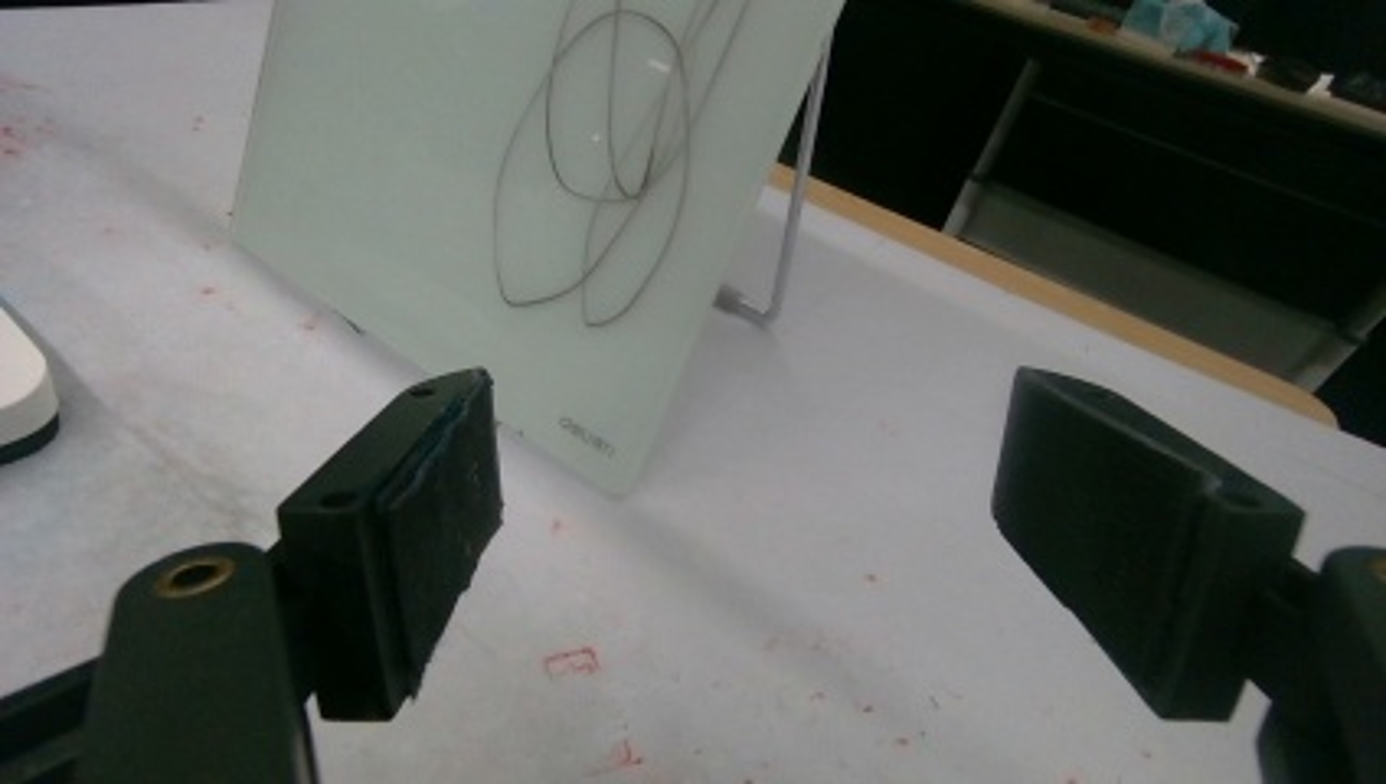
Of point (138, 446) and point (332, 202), point (332, 202) is higher.
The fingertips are 4 inches off the table.
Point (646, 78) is 5 inches above the table.
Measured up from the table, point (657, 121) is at 4 inches.
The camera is 7 inches above the table.
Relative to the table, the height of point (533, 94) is 4 inches.
